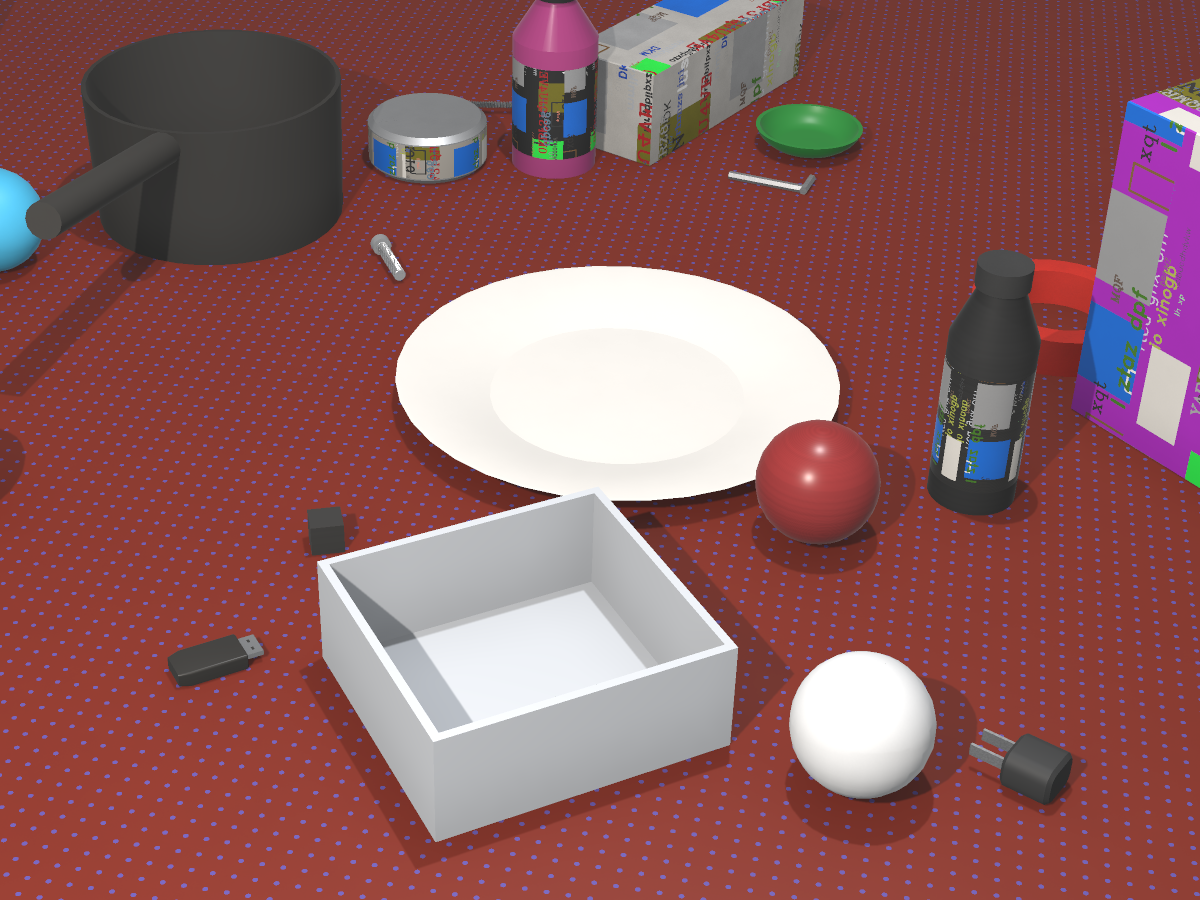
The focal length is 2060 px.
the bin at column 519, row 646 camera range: 102.9 cm
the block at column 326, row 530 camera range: 108.4 cm
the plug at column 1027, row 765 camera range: 94.2 cm
